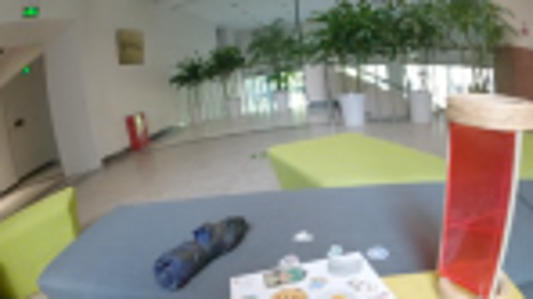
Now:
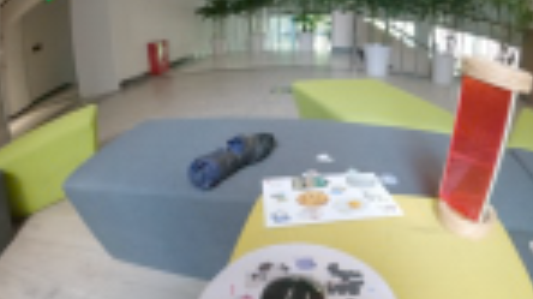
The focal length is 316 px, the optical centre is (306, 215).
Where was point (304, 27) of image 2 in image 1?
[278, 85]
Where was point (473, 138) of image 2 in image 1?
[473, 196]
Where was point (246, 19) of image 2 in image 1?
[221, 84]
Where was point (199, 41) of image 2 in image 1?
[177, 111]
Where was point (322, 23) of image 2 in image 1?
[295, 79]
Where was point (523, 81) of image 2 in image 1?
[528, 116]
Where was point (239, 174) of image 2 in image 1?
[209, 268]
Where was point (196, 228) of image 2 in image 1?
out of view
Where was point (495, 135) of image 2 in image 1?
[499, 189]
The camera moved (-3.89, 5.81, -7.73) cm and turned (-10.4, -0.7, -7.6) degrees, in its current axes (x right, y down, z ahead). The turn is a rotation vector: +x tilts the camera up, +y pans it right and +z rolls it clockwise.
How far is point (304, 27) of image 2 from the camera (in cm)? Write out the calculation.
In image 1: (278, 85)
Lens distortion: too large to triangulate
Depth by eye ≈ 518.3 cm
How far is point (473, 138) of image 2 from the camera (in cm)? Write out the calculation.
In image 1: (473, 196)
Lens distortion: too large to triangulate
Depth by eye ≈ 37.5 cm
